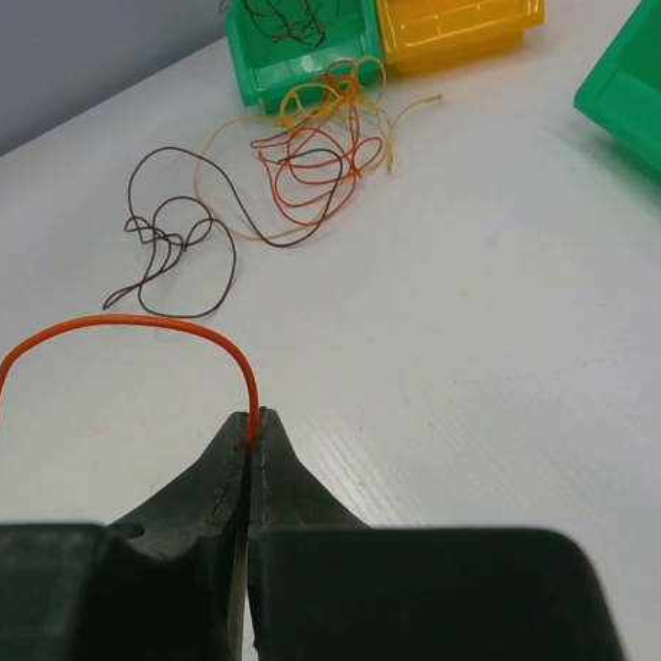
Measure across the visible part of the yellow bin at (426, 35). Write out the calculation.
Actual size ≈ 11.0 cm
Opposite edges: (382, 36), (522, 36)
Apparent size = 522 − 382 = 140 px
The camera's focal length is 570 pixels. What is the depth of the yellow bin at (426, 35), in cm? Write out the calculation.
Depth = focal length × actual size ÷ apparent size = 570 × 11.0 ÷ 140 = 44.8 cm
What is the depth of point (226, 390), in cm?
32.3
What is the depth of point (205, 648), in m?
0.061
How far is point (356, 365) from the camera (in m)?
0.307
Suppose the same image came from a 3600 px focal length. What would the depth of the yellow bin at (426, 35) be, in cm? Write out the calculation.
Depth = focal length × actual size ÷ apparent size = 3600 × 11.0 ÷ 140 = 282.9 cm
